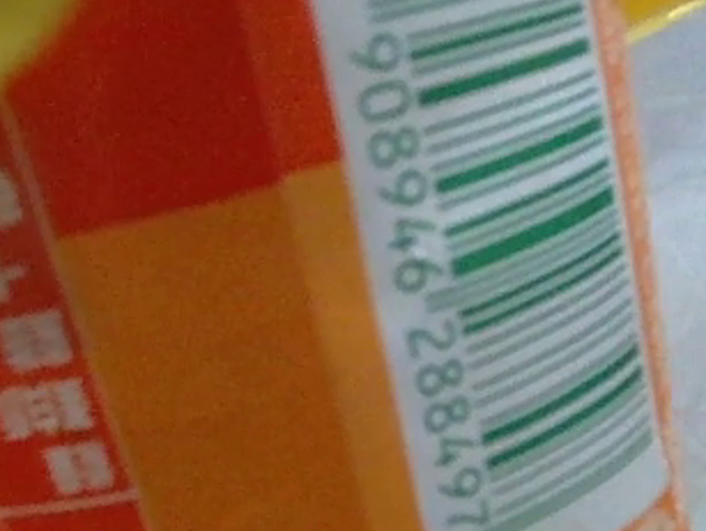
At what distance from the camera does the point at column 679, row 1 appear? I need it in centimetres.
Maybe 6.4 cm.
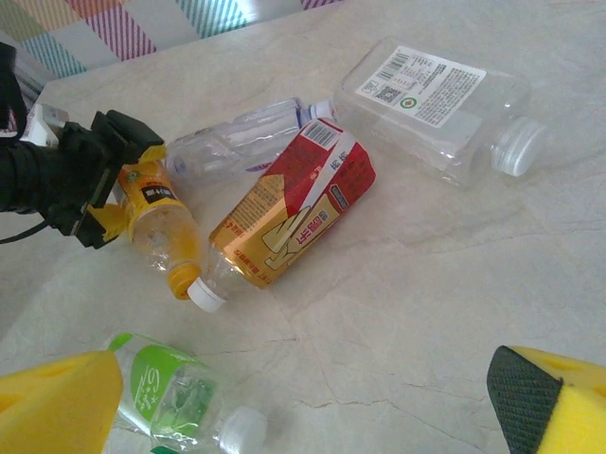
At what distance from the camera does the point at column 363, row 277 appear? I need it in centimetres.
Maybe 29.9 cm.
